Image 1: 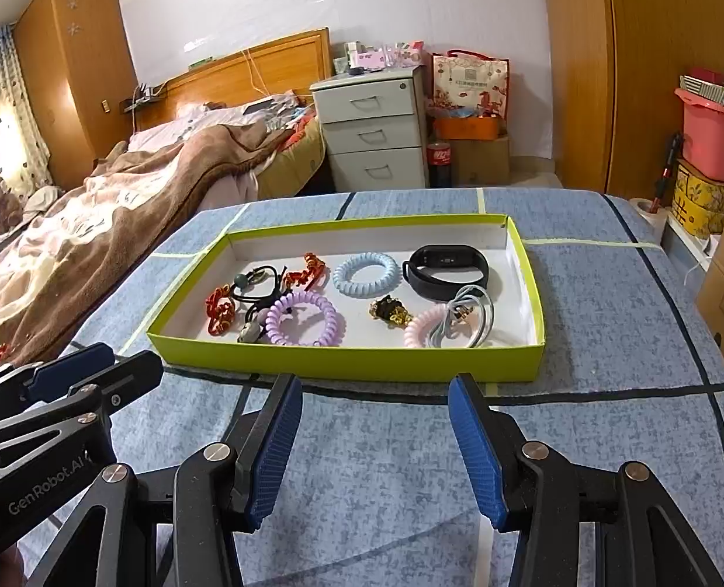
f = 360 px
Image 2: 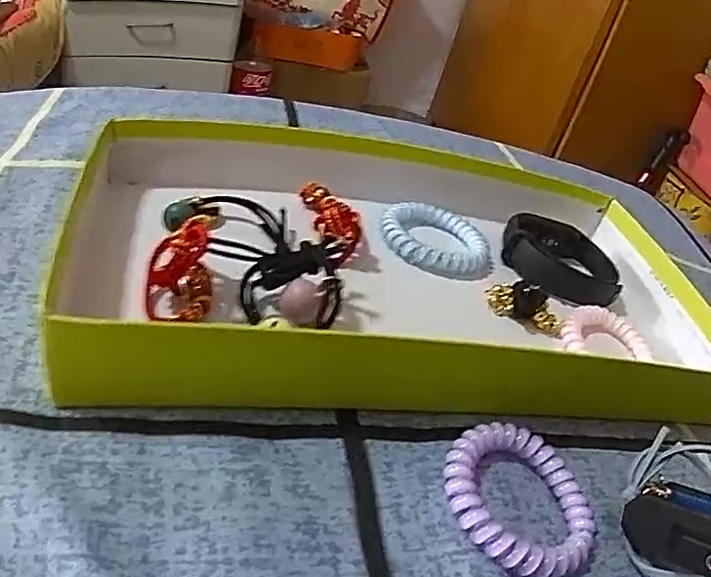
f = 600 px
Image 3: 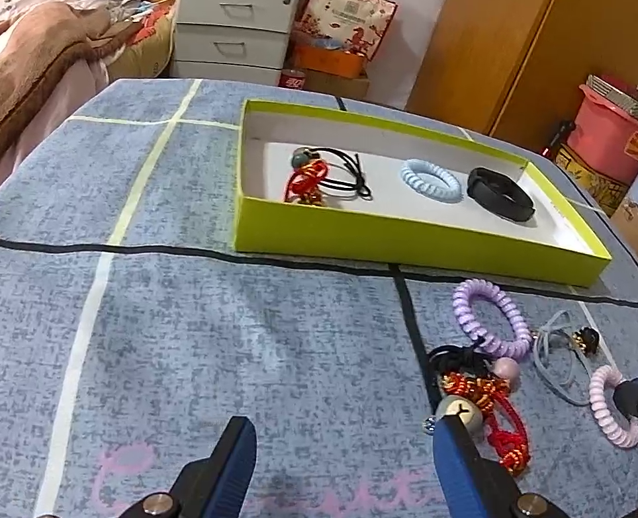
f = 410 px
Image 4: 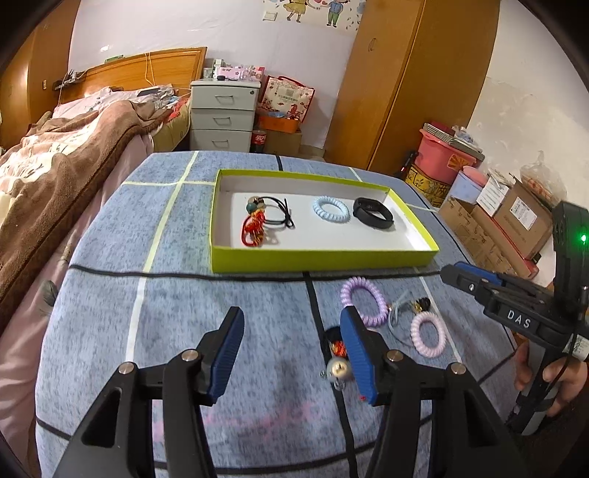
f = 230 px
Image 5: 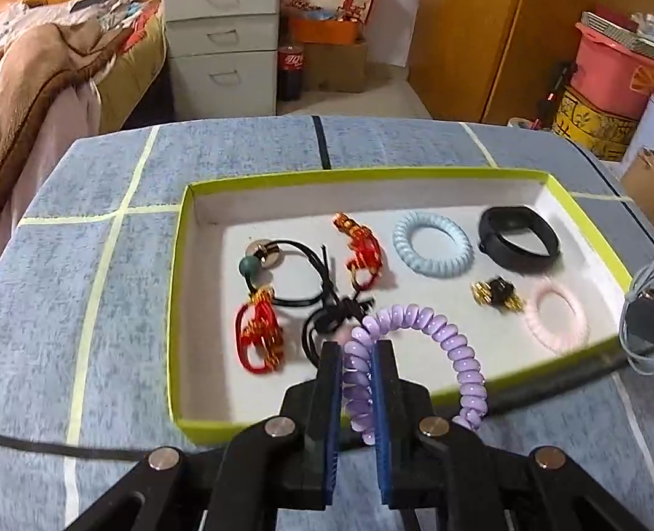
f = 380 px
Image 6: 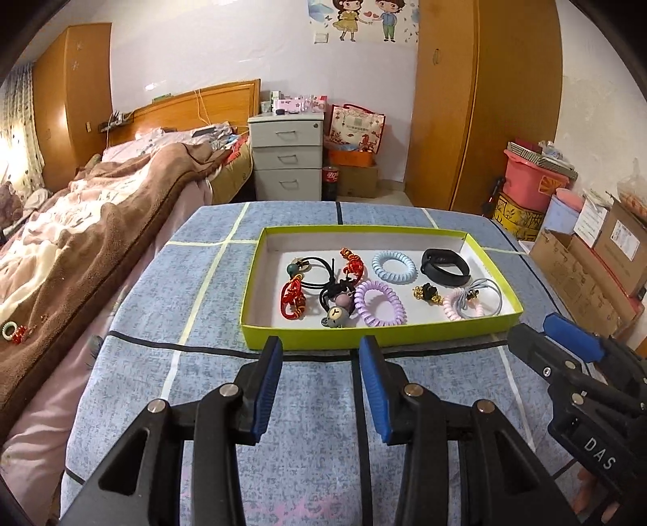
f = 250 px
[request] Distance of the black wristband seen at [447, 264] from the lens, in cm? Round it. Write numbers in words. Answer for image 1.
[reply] twenty-eight centimetres
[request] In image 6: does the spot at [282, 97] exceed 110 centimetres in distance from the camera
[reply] yes
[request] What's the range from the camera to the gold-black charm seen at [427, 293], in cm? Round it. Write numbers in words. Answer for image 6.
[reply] twenty-four centimetres
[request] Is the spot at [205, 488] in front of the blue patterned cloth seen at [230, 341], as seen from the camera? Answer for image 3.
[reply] yes
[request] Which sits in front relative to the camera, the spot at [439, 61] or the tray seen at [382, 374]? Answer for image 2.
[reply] the tray seen at [382, 374]
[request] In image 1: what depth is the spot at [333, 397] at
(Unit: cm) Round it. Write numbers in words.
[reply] twenty-one centimetres
